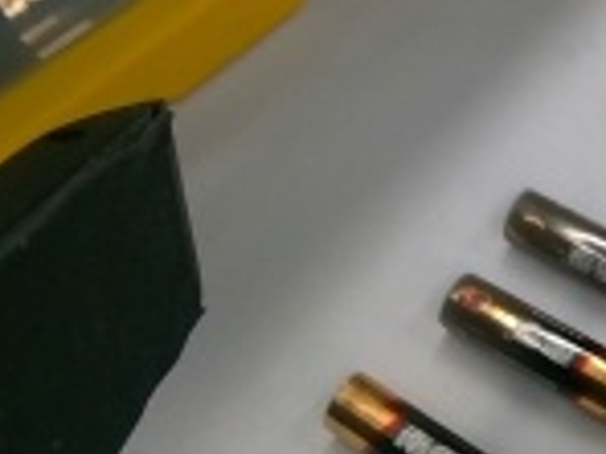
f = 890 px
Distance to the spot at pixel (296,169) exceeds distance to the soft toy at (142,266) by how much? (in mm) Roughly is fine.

Not in frame

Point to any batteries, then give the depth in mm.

(542,361), 186 millimeters

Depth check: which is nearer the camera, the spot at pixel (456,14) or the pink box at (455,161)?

Not in this picture

